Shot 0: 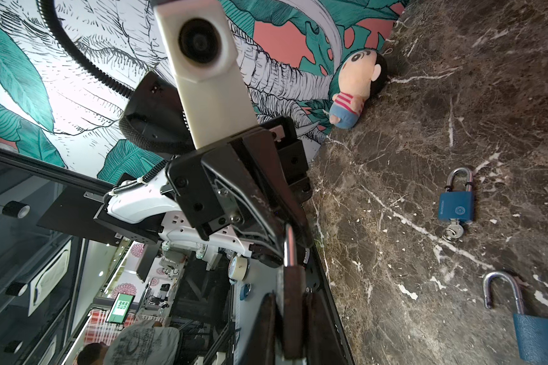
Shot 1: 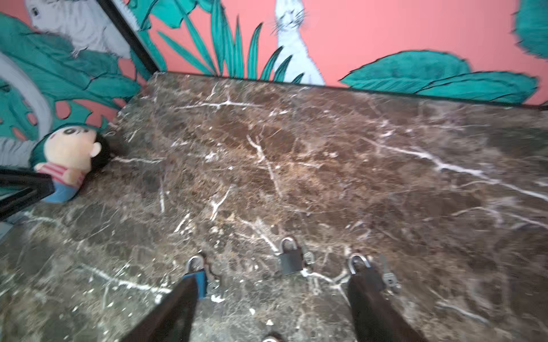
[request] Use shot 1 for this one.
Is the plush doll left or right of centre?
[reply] left
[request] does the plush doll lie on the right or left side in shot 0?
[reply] right
